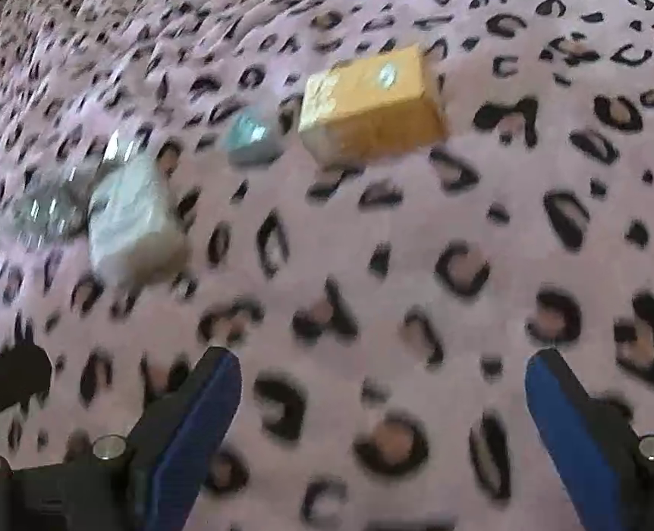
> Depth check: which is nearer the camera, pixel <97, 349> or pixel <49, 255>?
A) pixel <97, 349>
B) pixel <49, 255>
A
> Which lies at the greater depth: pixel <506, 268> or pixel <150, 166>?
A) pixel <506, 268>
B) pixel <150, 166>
B
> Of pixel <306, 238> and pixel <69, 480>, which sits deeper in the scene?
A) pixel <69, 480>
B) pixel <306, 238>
B
